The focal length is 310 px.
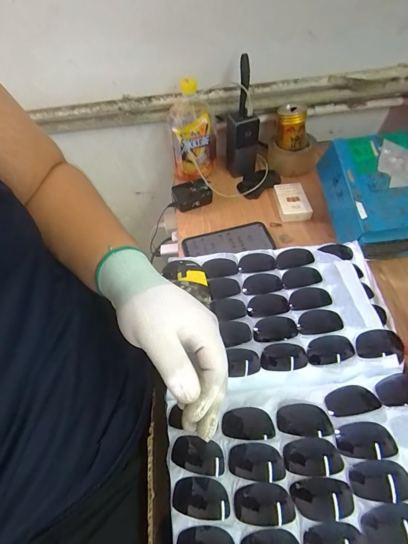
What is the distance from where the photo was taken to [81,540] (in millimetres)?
324

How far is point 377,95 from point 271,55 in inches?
10.05

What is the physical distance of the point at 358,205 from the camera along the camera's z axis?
0.487 metres

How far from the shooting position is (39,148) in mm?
312

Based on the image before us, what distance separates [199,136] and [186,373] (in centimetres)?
51.3

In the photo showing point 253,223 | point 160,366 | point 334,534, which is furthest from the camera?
point 253,223

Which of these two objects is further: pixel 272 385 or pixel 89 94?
pixel 89 94

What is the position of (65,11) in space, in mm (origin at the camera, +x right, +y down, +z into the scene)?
(-236, -443, 515)

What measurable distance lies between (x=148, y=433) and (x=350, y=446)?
225 millimetres

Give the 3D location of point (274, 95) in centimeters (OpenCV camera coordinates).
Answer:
(14.3, -36.3, 64.3)

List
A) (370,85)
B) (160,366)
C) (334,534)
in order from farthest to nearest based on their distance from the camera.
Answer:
(370,85), (334,534), (160,366)

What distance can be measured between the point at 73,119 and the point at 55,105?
0.040 metres

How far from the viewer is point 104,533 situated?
1.090ft

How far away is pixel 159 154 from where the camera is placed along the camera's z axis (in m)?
0.747

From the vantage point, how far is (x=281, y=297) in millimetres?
429

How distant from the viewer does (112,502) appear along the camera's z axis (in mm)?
341

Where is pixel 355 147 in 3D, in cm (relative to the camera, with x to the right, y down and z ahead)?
(24.8, -20.4, 51.9)

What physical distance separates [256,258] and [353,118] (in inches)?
19.22

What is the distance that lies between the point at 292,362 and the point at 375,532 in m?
0.173

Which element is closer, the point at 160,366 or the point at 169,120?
the point at 160,366

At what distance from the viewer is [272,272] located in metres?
0.448

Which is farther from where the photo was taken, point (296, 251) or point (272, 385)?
point (296, 251)

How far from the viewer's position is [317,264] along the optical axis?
0.457m
